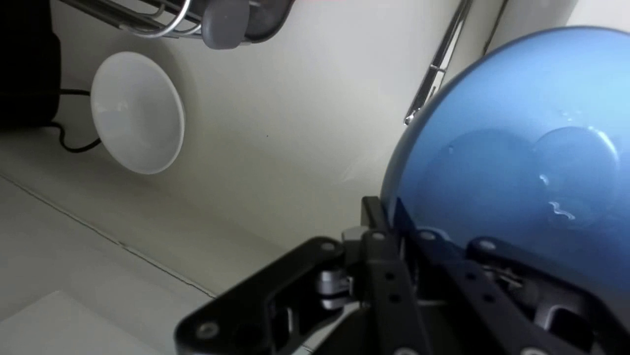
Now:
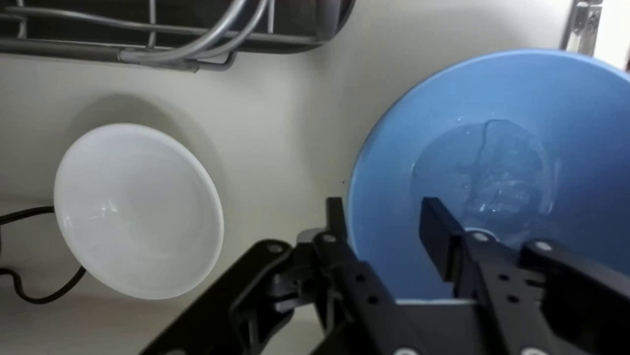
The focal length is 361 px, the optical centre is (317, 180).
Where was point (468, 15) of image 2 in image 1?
[361, 50]
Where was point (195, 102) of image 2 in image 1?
[188, 53]
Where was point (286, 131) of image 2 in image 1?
[238, 90]
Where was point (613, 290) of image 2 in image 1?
on the gripper
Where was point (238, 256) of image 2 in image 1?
[194, 162]
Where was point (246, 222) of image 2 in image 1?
[203, 142]
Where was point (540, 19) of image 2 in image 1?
[404, 67]
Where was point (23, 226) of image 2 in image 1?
[72, 99]
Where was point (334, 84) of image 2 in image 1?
[273, 69]
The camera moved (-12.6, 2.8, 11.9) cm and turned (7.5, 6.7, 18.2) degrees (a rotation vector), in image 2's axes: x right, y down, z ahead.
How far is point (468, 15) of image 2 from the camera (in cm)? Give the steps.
Match in image 1: (361, 50)
Lens distortion: small
With the camera's turn undone = (361, 50) rotated by (-7.5, -6.7, -18.2) degrees = (285, 100)
Parallax in x = 285 - 468 = -183 px
Pixels from centre = 285 - 317 = -32 px
Depth = (focal length * move right - pixels from centre * move ahead) / parallax = (361 * (-12.6) - (-32) * 11.9) / (-183) = (-4548.6 - (-380.8)) / (-183) = -4167.8 / (-183) = 22.8 cm
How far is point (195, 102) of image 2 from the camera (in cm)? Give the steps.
Match in image 1: (188, 53)
Lens distortion: small
With the camera's turn undone = (188, 53) rotated by (-7.5, -6.7, -18.2) degrees = (116, 152)
Parallax in x = 116 - 195 = -79 px
Pixels from centre = 116 - 317 = -201 px
Depth = (focal length * move right - pixels from centre * move ahead) / parallax = (361 * (-12.6) - (-201) * 11.9) / (-79) = (-4548.6 - (-2391.9)) / (-79) = -2156.7 / (-79) = 27.3 cm
